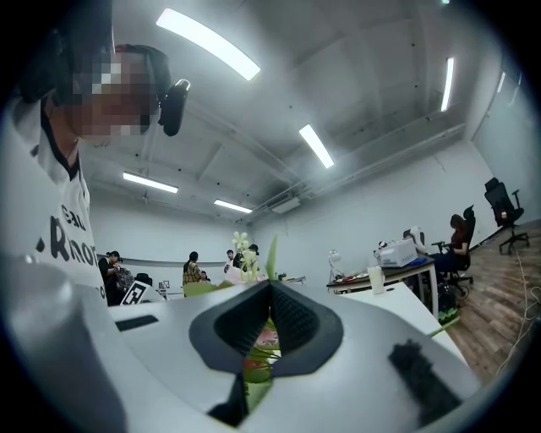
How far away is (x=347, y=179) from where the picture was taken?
2946 millimetres

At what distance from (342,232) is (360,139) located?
2686 mm

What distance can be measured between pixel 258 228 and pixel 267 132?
377.8 centimetres

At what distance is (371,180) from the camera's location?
2908 millimetres

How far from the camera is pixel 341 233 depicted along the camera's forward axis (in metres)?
3.238

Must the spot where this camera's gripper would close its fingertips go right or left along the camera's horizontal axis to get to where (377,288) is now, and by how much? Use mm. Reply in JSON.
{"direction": "right", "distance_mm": 712}

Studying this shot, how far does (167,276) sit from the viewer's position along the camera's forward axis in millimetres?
2955

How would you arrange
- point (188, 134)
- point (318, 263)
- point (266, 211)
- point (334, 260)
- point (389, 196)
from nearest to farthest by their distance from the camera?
point (334, 260), point (188, 134), point (389, 196), point (318, 263), point (266, 211)

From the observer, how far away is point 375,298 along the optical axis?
60.3 cm

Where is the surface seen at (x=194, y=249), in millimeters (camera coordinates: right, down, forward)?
(-2535, 1021, 3737)

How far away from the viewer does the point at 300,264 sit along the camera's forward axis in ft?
12.608

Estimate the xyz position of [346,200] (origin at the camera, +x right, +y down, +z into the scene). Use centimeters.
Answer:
(209.3, -53.1, 331.4)

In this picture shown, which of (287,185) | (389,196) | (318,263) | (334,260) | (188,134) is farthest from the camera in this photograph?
(287,185)

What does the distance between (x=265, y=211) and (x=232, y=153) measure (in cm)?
241.7

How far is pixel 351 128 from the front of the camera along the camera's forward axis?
252.5 cm

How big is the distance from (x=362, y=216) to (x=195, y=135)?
4345 millimetres

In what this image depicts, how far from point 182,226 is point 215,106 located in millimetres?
3523

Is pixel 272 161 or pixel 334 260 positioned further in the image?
pixel 272 161

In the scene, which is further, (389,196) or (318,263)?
(318,263)

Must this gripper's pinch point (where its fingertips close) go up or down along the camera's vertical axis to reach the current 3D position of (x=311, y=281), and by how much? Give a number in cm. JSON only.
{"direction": "down", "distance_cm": 179.7}

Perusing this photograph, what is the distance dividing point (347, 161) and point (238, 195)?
360.7 centimetres

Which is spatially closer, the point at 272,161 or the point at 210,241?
the point at 272,161

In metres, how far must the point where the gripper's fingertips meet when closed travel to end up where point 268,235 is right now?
4.893

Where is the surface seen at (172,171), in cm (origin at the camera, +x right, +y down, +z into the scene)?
(-258.4, -123.2, 270.7)

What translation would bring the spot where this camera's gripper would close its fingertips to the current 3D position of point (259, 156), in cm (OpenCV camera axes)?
(-30.8, -153.1, 271.4)

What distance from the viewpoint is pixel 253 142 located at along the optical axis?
8.362 feet

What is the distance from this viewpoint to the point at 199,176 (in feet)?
10.220
